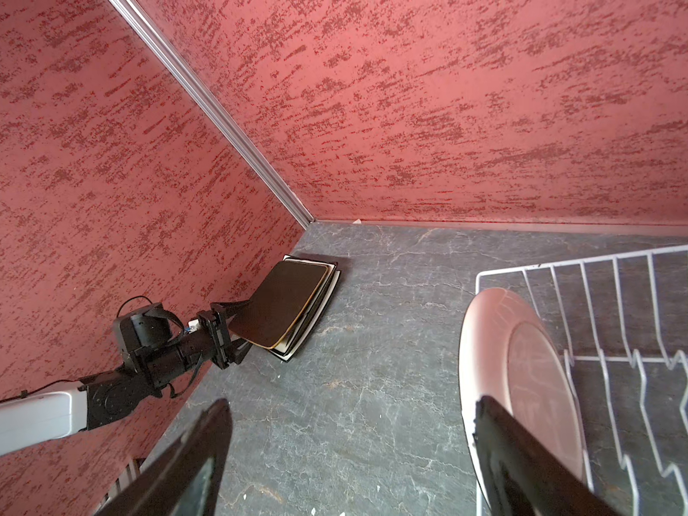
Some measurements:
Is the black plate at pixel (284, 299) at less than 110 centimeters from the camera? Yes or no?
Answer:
yes
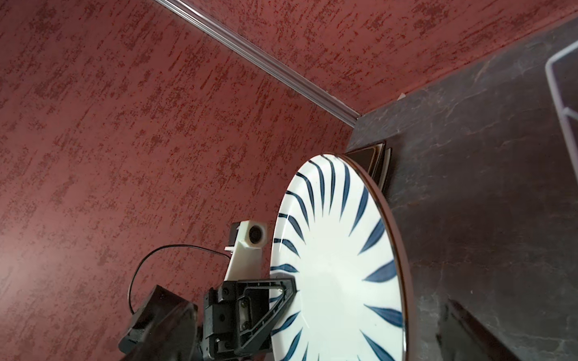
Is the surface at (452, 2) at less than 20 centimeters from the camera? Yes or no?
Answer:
no
